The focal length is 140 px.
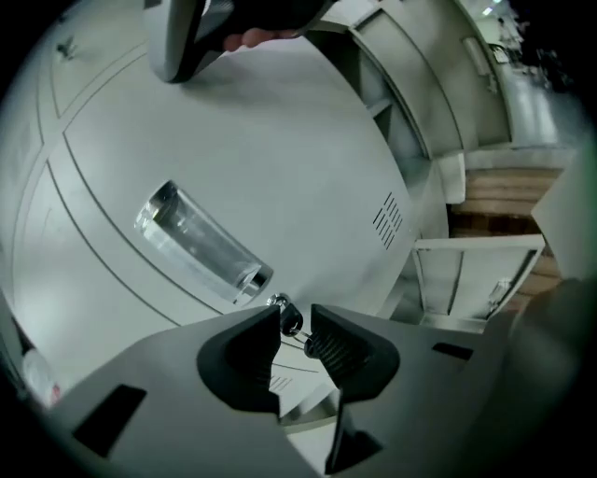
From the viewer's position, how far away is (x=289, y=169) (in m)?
0.12

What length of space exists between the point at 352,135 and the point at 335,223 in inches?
4.43

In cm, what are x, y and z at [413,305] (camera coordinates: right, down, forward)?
(42.2, 25.3, 40.3)

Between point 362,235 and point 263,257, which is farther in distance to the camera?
point 362,235

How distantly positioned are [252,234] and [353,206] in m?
0.12

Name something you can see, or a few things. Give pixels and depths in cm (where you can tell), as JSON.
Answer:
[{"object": "clear label holder", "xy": [201, 245]}, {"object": "open door", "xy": [476, 281]}, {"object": "small black key", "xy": [290, 321]}, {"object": "grey locker door", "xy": [279, 160], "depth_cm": 11.4}]

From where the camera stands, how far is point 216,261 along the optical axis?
99 millimetres

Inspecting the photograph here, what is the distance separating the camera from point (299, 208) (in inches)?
5.04

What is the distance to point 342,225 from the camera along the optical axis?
0.15m

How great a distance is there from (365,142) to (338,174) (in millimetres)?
74

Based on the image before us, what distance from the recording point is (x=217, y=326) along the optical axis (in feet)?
0.20

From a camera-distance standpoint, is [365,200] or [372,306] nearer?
[365,200]

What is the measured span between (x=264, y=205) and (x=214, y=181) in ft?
0.14

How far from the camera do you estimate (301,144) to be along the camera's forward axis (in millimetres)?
120

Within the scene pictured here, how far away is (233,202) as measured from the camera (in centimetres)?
10.3

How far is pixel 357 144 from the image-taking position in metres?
0.15

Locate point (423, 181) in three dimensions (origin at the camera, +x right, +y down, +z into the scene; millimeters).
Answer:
(332, -146, 287)

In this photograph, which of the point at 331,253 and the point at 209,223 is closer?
the point at 209,223
